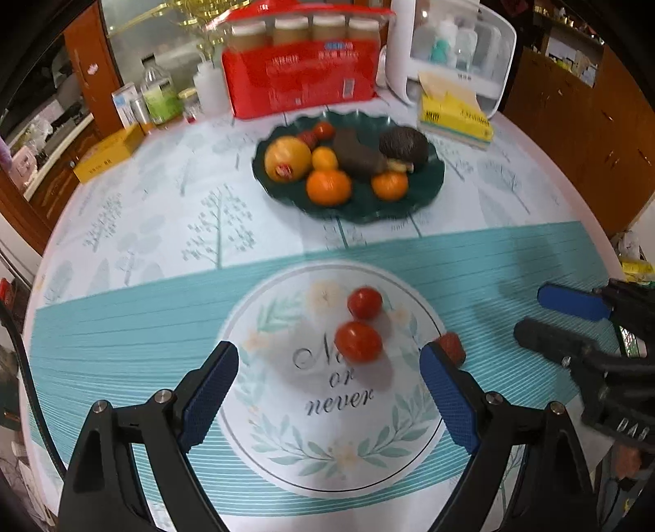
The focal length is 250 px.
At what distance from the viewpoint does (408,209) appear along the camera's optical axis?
233mm

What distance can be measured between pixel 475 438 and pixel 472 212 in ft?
0.93

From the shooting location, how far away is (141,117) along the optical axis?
37.6 cm

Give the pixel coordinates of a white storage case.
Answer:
[462,52]

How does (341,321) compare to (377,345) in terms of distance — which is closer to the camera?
(377,345)

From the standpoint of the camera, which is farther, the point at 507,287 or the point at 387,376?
the point at 507,287

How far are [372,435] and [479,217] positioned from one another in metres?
0.27

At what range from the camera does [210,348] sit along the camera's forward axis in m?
0.19

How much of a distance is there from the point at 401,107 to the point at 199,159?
39.8 centimetres

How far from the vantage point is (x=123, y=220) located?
27.5 centimetres

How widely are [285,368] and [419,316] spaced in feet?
0.39

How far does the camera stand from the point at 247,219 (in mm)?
261

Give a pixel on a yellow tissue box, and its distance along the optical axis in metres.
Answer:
(454, 118), 0.316 metres

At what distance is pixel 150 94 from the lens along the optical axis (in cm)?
32.4

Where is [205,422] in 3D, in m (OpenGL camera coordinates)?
(-0.043, -0.052, -0.072)

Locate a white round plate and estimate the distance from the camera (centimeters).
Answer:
[286,430], 16.3 centimeters

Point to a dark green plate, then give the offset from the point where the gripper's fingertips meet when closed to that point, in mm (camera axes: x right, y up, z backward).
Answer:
[430, 192], offset (115, 127, -118)

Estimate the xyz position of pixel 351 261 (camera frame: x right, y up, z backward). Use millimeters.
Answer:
(24, 14, -233)

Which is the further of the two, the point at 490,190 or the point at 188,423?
the point at 490,190

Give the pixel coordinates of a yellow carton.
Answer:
(108, 157)

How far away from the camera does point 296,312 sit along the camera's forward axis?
0.687 feet

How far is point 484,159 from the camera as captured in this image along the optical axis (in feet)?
1.08
